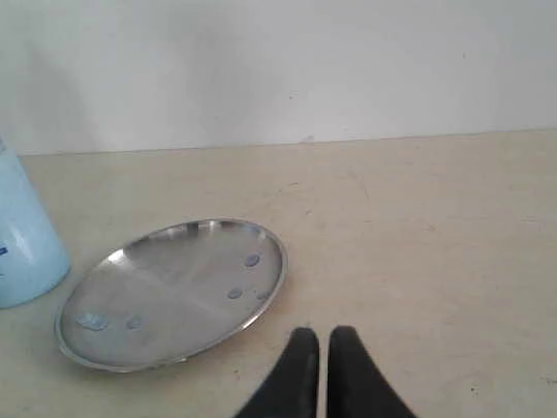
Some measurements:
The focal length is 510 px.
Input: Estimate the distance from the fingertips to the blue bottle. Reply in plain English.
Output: That's about 45 cm.
